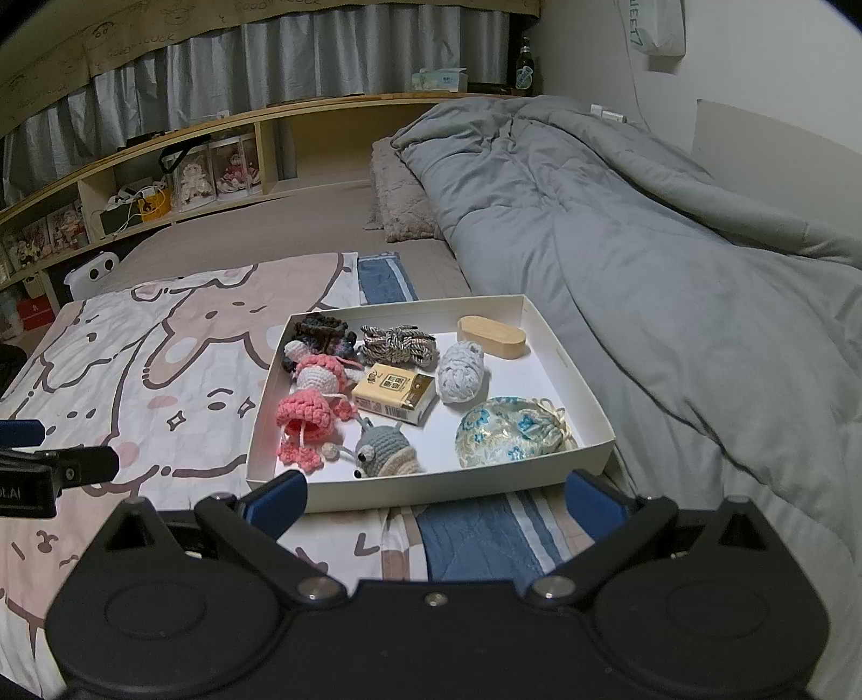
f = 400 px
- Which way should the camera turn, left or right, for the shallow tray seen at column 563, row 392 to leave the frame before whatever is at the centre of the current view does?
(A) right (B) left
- (B) left
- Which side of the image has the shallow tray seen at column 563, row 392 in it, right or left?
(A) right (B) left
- (A) right
